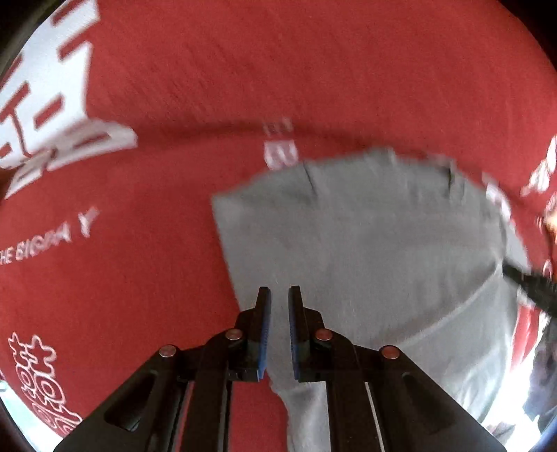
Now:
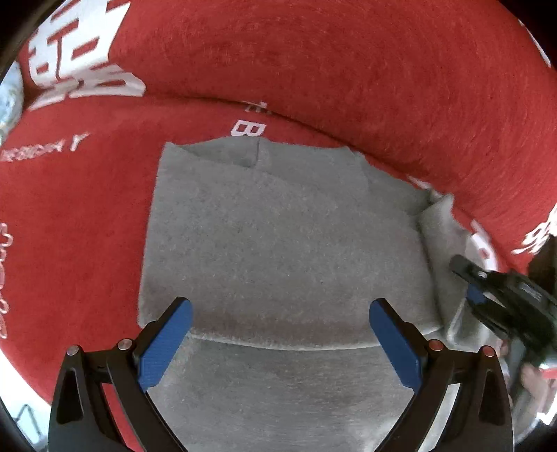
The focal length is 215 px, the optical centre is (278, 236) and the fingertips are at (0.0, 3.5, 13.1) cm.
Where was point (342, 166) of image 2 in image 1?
[383, 172]
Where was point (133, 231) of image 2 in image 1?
[218, 305]
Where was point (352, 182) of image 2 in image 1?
[397, 186]
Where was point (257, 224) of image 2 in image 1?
[346, 259]
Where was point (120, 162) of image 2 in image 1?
[153, 227]
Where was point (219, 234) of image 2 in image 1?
[316, 281]
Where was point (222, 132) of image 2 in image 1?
[257, 165]
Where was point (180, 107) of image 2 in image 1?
[192, 147]
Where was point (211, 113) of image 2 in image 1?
[233, 146]
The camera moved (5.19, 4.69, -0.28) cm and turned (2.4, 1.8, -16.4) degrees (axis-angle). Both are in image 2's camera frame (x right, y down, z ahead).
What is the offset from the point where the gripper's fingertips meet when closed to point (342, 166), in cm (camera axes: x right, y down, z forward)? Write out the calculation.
In image 1: (383, 172)
Lens distortion: significant, but it mostly cancels in the depth
Without the rotation = (383, 172) rotated by (-2.4, -1.8, 16.4) degrees = (386, 213)
Parallax in y = 213 − 166 = 47 px
Pixels from centre = 213 − 236 = -23 px
Depth = (focal length × move down − pixels from centre × move ahead) ÷ parallax = (215 × 4.69 − (-23) × (-0.28)) ÷ 47 = (1008.35 − 6.44) ÷ 47 = 1001.91 ÷ 47 = 21.3 cm
Right of the camera ≈ 6.7 cm
Down from the camera ≈ -7.5 cm
From the fingertips = (right, down, depth) − fingertips = (6.7, -7.5, 21.3) − (0.0, 3.5, 13.1) = (6.7, -11.0, 8.2) cm
Would the fingertips close on that exact spot? no
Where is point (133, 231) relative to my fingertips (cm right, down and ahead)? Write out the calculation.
In image 1: (218, 305)
Lens distortion: too large to triangulate
Estimated depth ≈ 15.8 cm
Right of the camera ≈ -12.7 cm
Down from the camera ≈ -0.5 cm
From the fingertips = (right, down, depth) − fingertips = (-12.7, -0.5, 15.8) − (0.0, 3.5, 13.1) = (-12.7, -4.0, 2.7) cm
Would the fingertips close on that exact spot? no
